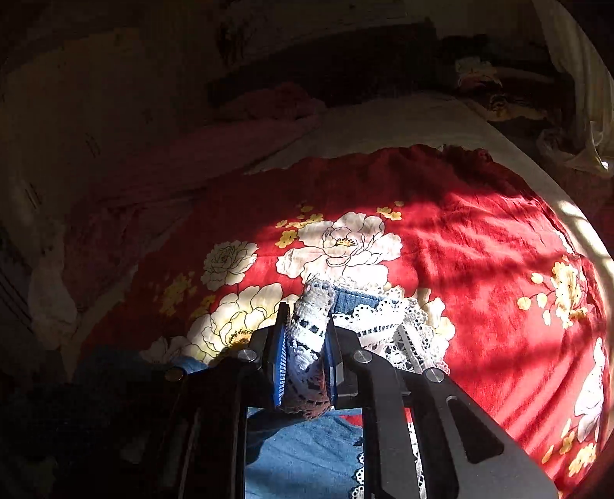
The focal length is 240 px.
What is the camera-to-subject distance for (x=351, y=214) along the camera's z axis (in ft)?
1.24

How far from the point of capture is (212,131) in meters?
0.71

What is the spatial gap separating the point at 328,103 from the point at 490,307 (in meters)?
1.64

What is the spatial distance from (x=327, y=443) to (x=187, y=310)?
0.28 meters

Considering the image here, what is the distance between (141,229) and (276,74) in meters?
1.77

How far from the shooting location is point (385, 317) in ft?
0.43

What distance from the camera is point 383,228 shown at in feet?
1.09

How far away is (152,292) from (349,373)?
446 mm

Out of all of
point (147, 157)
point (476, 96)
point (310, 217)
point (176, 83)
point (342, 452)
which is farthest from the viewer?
point (176, 83)

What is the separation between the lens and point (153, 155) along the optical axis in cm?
61.4

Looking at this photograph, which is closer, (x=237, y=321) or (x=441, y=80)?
(x=237, y=321)

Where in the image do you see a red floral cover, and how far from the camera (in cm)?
(480, 237), 25.3 cm

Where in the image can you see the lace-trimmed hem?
(310, 326)

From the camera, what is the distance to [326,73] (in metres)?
1.50

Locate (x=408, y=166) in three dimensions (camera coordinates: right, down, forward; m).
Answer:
(0.212, -0.175, 0.447)

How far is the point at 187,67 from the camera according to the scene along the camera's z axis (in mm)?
1787

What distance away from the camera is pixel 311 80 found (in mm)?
1558

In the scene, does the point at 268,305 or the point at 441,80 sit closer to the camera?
the point at 268,305

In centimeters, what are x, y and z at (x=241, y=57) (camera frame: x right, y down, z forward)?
(-61.9, -182.8, 165.7)
